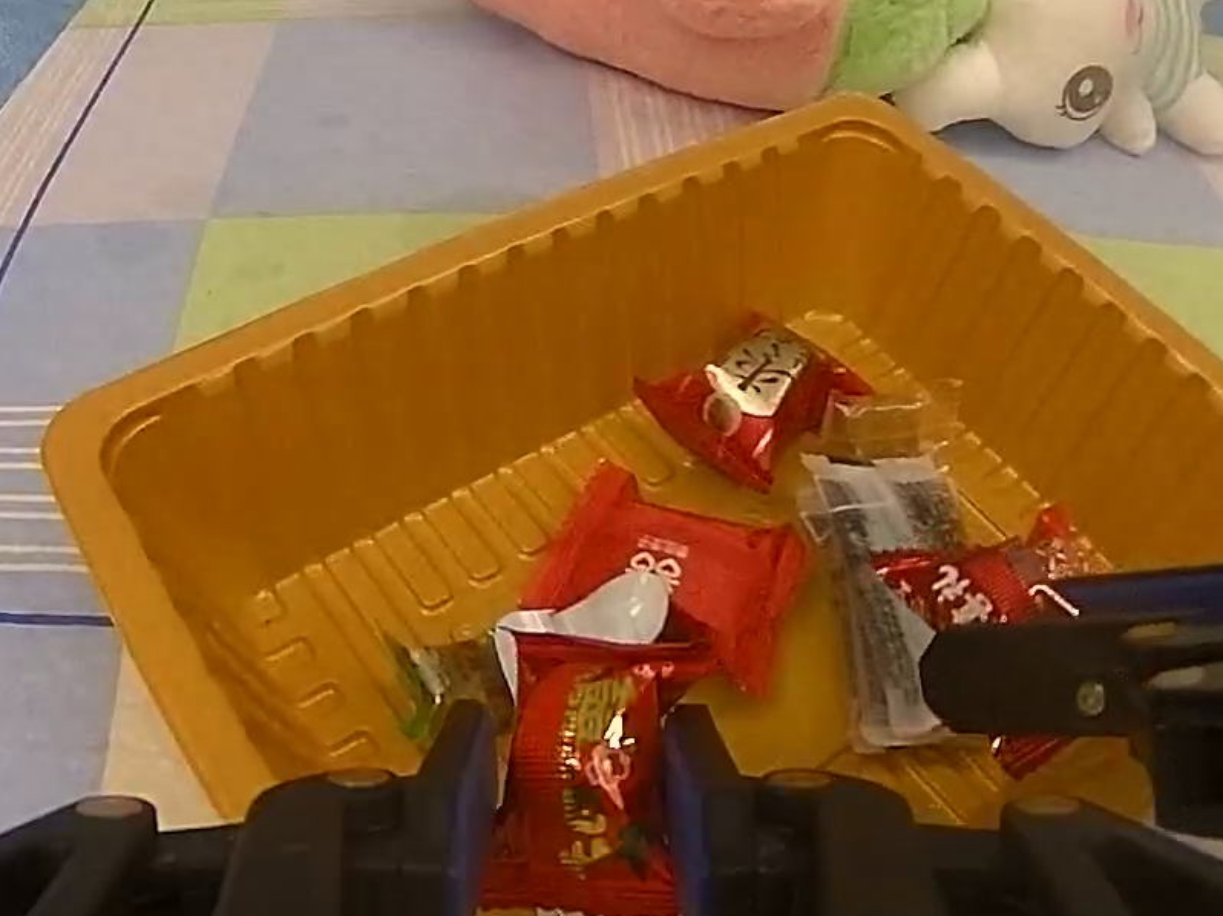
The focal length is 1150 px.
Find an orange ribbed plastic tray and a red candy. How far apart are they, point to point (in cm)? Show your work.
Orange ribbed plastic tray: at (362, 466), depth ≈ 29.7 cm
Red candy: at (736, 411), depth ≈ 31.1 cm
Gap in the image plane ≈ 10.1 cm
Depth gap = 31.1 − 29.7 = 1.4 cm
Straight-line distance = √(gap in the image plane² + depth gap²) = √(10.1² + 1.4²) = 10.2 cm
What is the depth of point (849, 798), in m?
0.10
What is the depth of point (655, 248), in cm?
32.3
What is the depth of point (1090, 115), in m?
0.46
